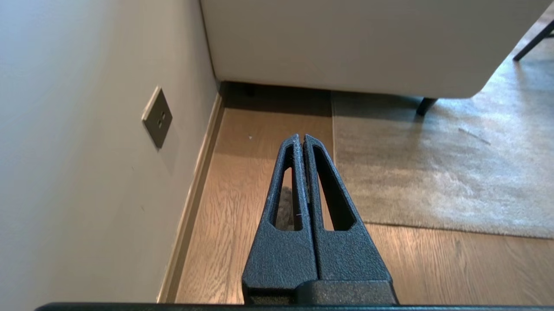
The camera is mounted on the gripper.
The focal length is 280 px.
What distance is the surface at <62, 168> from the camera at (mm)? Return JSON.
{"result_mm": 316}

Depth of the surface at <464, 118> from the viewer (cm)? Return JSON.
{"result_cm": 105.8}

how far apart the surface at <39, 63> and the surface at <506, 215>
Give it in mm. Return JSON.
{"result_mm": 1104}

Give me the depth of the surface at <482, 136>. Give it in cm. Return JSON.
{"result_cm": 100.7}

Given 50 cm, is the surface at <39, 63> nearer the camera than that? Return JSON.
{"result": true}

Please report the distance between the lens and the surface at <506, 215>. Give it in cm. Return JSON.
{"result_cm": 83.6}

